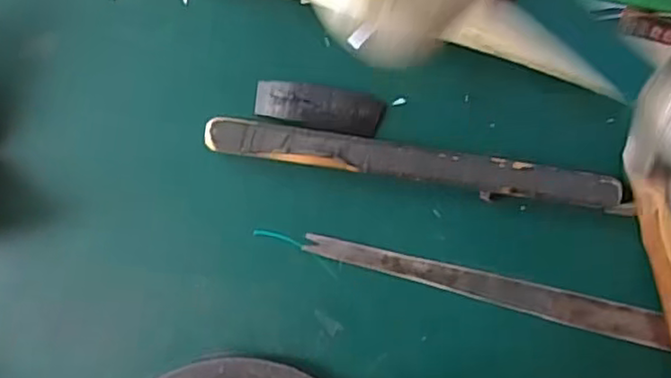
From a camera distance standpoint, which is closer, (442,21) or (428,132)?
(442,21)

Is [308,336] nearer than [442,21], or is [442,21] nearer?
[442,21]

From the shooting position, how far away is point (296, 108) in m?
0.426

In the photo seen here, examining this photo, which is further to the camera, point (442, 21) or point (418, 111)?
point (418, 111)

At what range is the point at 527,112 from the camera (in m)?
0.434

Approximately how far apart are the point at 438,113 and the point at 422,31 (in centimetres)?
25.1

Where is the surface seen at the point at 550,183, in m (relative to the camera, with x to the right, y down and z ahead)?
(0.137, -0.004, 0.424)

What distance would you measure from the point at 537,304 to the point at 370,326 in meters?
0.111

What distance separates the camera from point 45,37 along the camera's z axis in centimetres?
42.7

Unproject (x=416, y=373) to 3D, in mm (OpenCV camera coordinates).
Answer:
(55, 124, 445)

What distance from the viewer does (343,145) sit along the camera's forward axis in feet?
1.380

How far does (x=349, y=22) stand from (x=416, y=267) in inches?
10.75

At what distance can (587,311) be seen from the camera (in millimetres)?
442

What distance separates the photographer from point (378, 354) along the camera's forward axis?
443 millimetres

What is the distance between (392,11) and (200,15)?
272 mm

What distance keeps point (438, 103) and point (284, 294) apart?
16.2 cm

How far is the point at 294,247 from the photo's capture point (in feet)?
1.427

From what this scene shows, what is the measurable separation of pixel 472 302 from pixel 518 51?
16.7 cm

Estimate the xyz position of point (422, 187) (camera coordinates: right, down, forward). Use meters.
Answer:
(0.056, -0.001, 0.430)

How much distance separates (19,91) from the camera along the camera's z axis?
42.7 centimetres

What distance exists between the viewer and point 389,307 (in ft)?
1.443
